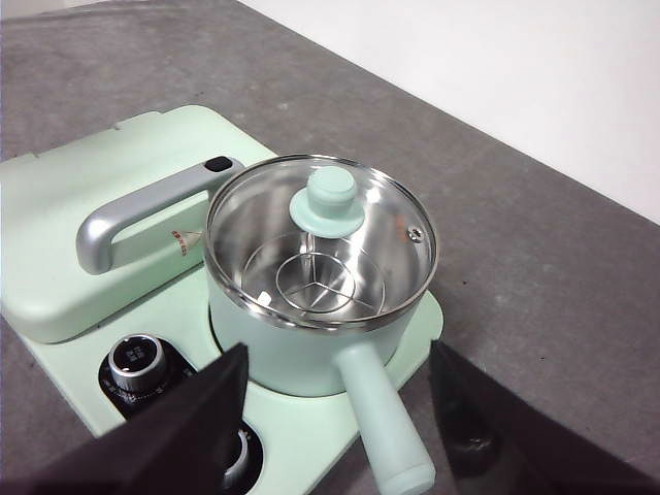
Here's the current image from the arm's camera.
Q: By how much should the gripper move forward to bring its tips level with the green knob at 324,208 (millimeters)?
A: I'd say 169 mm.
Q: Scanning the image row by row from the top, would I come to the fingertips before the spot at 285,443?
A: Yes.
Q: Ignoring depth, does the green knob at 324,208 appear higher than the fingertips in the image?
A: Yes.
